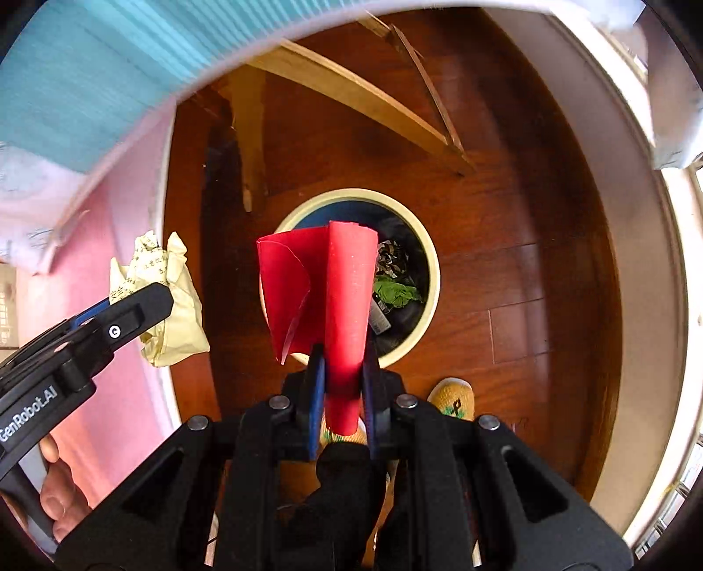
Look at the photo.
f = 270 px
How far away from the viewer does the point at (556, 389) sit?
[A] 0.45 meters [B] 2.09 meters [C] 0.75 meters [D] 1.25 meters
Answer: [A] 0.45 meters
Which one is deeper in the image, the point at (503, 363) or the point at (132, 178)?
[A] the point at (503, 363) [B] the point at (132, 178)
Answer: [A] the point at (503, 363)
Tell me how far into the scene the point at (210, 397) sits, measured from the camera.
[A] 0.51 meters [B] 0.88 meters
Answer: [A] 0.51 meters
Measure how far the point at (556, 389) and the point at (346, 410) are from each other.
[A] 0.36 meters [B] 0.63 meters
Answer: [B] 0.63 meters
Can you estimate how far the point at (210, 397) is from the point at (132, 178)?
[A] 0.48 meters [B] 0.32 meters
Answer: [A] 0.48 meters
